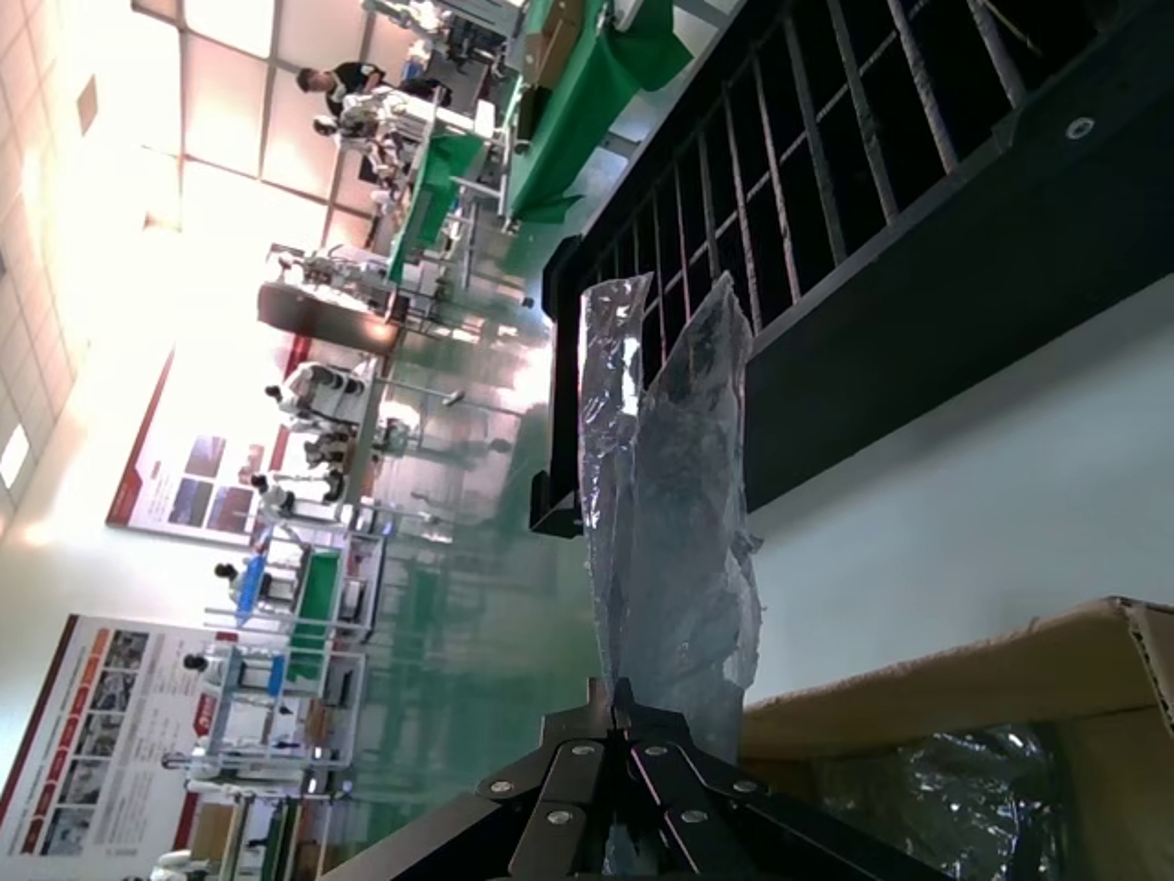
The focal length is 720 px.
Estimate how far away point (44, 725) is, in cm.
584.8
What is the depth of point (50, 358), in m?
6.167
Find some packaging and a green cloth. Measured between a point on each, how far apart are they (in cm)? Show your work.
Packaging: at (1086, 670), depth ~ 28.1 cm
Green cloth: at (450, 155), depth ~ 530.7 cm
Difference in the image plane ~ 247.5 cm
Depth difference = 530.7 - 28.1 = 502.6 cm
Distance = sqrt(difference in the image plane**2 + depth difference**2) = sqrt(247.5**2 + 502.6**2) = 560.2 cm
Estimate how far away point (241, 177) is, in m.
7.079
